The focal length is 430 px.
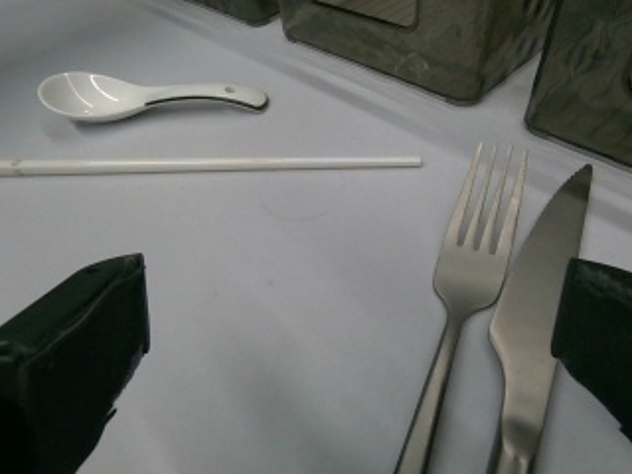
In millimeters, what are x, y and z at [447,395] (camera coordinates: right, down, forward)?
(39, 48, 130)

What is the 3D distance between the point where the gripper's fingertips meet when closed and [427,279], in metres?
0.057

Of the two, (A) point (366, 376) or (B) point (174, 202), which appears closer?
(A) point (366, 376)

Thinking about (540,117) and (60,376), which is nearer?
(60,376)

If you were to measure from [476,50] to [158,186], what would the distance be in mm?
164

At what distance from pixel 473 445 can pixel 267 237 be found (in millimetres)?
105

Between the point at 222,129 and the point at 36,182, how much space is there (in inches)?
4.15

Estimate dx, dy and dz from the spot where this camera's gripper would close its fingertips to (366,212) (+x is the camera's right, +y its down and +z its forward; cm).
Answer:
(1.5, -1.7, 6.9)

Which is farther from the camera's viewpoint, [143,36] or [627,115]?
[143,36]

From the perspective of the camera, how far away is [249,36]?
0.989 feet

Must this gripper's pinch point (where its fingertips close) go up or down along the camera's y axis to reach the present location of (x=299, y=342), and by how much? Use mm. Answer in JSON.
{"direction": "down", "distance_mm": 30}

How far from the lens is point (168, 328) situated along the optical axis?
0.521 feet

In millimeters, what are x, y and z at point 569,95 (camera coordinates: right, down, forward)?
(104, -58, 177)

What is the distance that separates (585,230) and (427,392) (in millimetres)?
89

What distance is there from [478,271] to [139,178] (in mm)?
167

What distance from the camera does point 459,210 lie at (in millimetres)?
173

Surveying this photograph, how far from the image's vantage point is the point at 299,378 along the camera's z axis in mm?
140

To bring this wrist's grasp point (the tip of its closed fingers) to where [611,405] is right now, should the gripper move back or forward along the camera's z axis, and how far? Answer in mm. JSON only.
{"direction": "back", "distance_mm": 37}

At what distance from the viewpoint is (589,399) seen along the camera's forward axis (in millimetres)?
124

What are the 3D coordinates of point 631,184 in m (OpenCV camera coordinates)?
(0.124, -0.021, 0.171)

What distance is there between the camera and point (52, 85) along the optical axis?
24.9cm

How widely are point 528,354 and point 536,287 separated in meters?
0.025

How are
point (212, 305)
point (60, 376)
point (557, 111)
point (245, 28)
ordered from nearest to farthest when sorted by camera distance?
point (60, 376) < point (212, 305) < point (557, 111) < point (245, 28)

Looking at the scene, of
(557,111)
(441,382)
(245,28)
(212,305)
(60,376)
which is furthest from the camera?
(245,28)

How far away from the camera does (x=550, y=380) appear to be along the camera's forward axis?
0.417 feet

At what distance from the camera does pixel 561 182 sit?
0.177 m

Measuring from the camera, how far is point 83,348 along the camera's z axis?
0.204ft
